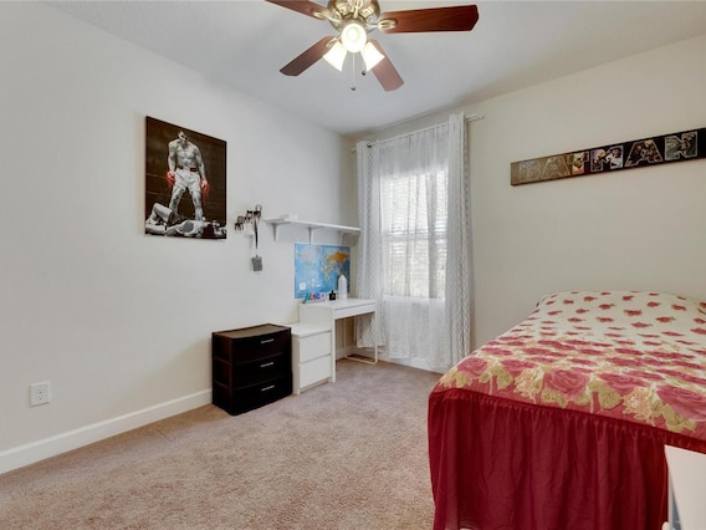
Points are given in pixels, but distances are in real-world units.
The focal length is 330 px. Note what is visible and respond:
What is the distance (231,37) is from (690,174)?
326 cm

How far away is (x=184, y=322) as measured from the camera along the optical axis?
101 inches

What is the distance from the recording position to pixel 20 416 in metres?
1.91

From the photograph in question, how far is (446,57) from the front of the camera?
2411 mm

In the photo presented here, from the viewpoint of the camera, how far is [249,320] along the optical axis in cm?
299

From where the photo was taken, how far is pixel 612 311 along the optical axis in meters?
2.12

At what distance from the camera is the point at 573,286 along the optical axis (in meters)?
2.60

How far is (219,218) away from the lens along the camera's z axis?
2.76m

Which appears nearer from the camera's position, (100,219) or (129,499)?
(129,499)

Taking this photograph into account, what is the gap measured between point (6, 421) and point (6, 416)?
3 cm

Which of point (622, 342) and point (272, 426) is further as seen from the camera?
point (272, 426)

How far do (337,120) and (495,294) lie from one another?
7.84 ft

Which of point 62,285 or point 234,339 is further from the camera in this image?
point 234,339

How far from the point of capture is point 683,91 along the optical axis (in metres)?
2.19

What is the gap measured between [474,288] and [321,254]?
64.6 inches

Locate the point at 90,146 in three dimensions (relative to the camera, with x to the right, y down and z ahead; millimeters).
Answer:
(-1642, -744, 2150)

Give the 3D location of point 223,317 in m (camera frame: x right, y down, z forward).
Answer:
(-1.07, 0.44, 2.80)

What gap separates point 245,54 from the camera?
95.4 inches

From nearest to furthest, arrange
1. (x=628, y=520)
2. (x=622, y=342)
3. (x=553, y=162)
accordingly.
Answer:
(x=628, y=520), (x=622, y=342), (x=553, y=162)

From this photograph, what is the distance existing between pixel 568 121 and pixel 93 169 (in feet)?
11.5

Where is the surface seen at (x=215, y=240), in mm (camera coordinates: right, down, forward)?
(-1116, -198, 2755)

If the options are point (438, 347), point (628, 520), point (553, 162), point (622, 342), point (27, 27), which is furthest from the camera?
point (438, 347)

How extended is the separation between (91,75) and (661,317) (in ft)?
12.7
